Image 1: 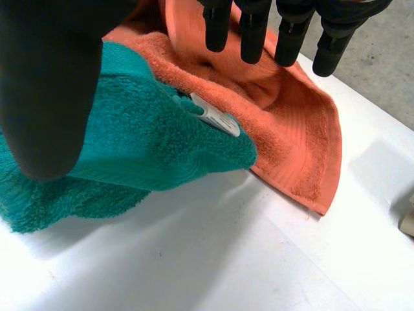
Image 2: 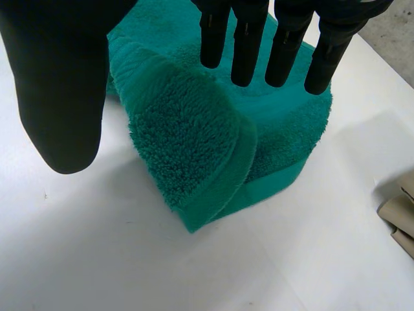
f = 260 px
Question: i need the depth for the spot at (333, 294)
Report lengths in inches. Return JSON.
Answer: {"result_in": 7.4}

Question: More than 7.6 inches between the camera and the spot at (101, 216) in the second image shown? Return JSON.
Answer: {"result": false}

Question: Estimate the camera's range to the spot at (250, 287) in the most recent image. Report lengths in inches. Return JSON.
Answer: {"result_in": 6.4}

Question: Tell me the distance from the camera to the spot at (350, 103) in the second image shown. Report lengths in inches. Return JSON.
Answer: {"result_in": 13.8}

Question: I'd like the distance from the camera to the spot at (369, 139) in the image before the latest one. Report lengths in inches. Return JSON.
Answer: {"result_in": 17.5}

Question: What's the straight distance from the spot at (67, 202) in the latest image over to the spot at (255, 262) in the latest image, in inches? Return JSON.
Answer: {"result_in": 4.9}

